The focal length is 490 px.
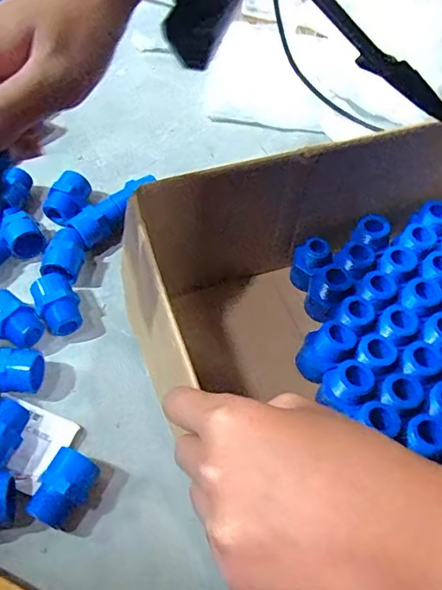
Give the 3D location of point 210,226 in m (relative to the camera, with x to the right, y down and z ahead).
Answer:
(-0.008, -0.050, 0.359)

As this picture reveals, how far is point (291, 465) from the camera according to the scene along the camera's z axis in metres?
0.18

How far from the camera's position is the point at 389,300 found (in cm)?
37.0

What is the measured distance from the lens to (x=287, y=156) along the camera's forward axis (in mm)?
332

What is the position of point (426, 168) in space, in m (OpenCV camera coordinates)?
(0.164, -0.101, 0.399)

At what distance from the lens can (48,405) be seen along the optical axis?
35.5 cm

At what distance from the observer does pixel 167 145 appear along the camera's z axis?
1.711ft

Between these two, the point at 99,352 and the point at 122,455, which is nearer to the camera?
the point at 122,455

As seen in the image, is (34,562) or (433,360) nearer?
(34,562)

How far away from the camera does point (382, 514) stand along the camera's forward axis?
0.17 meters

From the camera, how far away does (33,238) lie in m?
0.42

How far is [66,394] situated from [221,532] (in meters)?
0.23

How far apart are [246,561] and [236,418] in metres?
0.05

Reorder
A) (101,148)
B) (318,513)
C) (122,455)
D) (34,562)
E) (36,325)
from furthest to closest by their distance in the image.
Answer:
(101,148) → (36,325) → (122,455) → (34,562) → (318,513)

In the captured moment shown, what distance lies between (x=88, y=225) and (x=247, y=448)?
289 mm

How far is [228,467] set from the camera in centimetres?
17.7

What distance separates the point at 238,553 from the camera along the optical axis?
6.68 inches

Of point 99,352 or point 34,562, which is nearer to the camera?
point 34,562

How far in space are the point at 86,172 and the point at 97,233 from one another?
104 mm

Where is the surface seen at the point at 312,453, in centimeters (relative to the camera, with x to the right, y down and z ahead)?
(3.3, 5.8, 17.9)

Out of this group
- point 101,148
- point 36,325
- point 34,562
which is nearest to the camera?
point 34,562

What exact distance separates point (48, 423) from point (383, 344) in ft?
0.81

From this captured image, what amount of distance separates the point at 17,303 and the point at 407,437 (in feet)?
0.96
